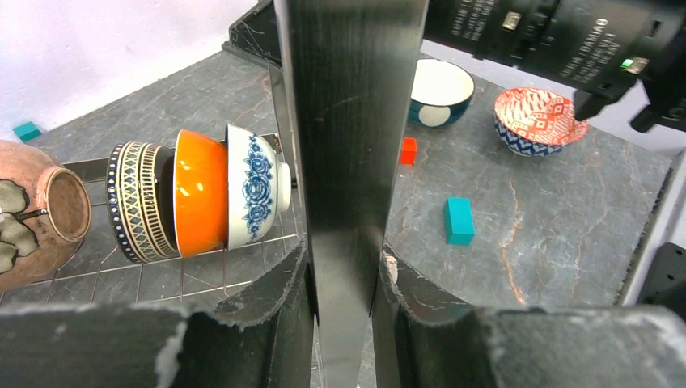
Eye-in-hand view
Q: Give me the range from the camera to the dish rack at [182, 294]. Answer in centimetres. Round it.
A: ~36 centimetres
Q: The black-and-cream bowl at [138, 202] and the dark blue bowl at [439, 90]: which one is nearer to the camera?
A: the black-and-cream bowl
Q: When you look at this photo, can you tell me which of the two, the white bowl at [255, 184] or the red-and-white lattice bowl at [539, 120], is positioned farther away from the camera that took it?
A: the red-and-white lattice bowl
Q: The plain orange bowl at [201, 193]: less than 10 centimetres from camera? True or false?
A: false
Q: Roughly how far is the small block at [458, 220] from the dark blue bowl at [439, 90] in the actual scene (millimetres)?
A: ~212 millimetres
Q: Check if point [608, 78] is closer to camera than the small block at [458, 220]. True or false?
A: true
